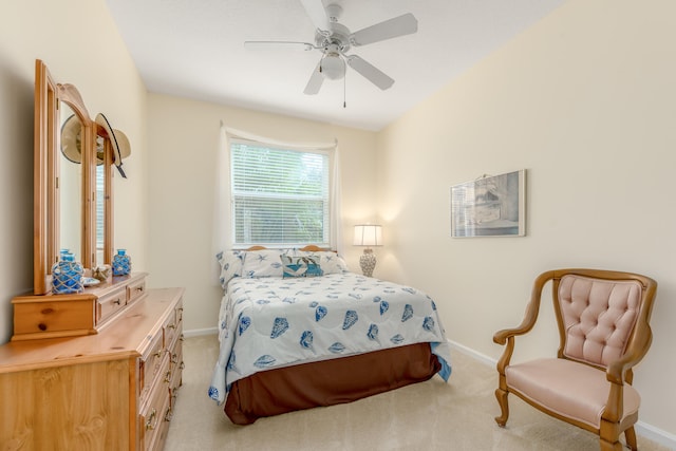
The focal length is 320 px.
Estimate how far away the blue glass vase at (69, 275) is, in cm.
119.5
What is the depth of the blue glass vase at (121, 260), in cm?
187.5
